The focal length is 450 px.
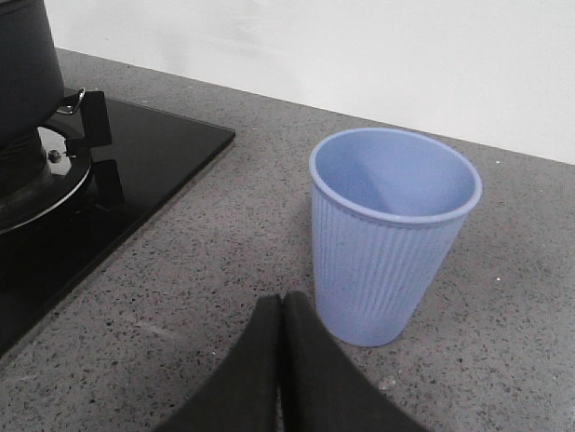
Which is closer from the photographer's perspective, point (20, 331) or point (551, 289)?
point (20, 331)

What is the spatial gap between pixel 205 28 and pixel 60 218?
0.951 feet

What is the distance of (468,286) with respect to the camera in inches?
12.38

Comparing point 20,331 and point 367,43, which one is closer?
point 20,331

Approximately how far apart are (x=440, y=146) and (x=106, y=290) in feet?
0.726

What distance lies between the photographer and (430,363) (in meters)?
0.265

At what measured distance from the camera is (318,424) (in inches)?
2.43

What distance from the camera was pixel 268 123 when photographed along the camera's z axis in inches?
19.07

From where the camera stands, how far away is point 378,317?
249 mm

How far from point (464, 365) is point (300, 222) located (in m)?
0.154

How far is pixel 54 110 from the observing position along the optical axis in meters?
0.335

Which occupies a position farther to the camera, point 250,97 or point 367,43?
point 250,97

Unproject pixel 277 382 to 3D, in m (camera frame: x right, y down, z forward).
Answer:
(-0.002, 0.029, 0.082)

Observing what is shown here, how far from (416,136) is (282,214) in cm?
14.3

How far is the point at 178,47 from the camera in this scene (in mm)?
545

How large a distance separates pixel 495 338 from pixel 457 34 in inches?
11.10

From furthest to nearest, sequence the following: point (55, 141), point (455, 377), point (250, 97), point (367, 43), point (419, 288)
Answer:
point (250, 97), point (367, 43), point (55, 141), point (455, 377), point (419, 288)

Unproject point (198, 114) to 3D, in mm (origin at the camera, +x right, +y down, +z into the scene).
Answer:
(-96, -111, 492)

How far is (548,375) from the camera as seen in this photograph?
263 mm

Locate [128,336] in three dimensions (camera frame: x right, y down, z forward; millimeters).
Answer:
(-92, 70, 268)

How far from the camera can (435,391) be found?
0.252 metres

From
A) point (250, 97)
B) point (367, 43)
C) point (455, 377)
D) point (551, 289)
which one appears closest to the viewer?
point (455, 377)

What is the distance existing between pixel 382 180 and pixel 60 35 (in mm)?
529
